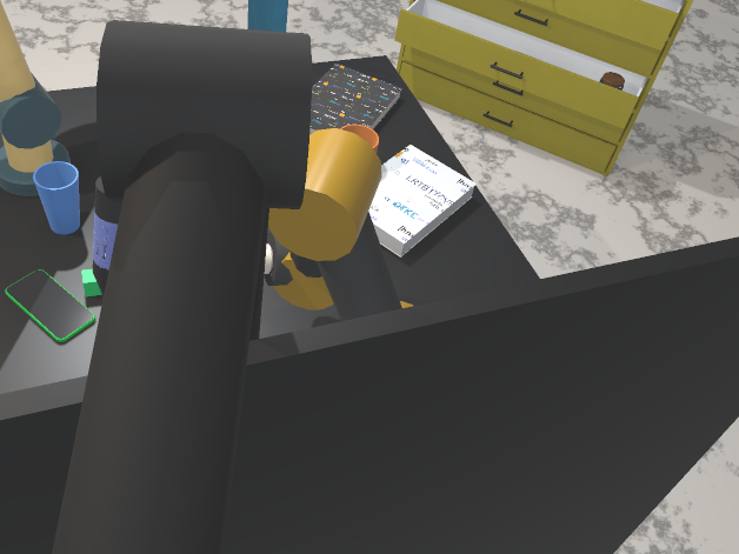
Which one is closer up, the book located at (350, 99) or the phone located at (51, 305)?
the phone

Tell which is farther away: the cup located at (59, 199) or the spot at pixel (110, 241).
the cup located at (59, 199)

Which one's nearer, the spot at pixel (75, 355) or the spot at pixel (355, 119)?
the spot at pixel (75, 355)

